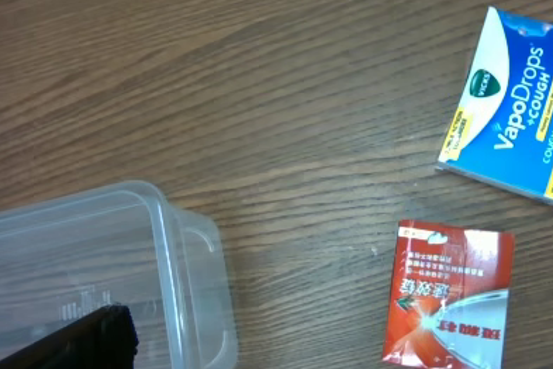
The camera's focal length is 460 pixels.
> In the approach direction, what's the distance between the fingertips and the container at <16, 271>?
I'd say 8 inches.
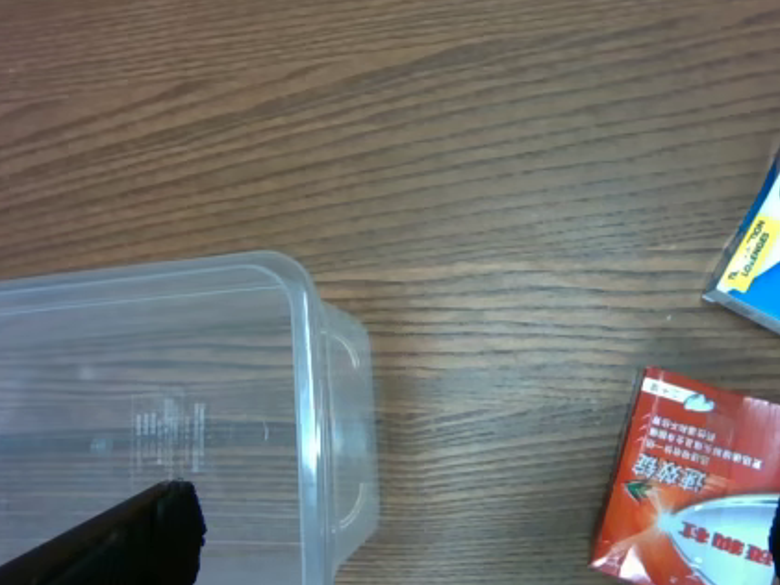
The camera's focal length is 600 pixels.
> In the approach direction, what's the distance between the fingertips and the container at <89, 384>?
I'd say 8 inches.
